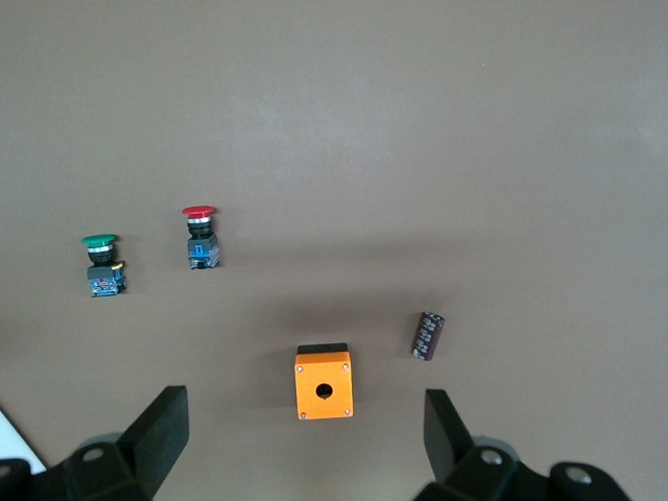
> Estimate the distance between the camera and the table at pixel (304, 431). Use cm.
Approx. 60.2 centimeters
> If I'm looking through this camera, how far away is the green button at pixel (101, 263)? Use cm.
Approx. 52.0 centimeters
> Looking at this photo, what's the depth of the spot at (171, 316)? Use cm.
Approx. 56.2 centimeters
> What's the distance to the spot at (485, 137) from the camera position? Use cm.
Approx. 53.2 centimeters
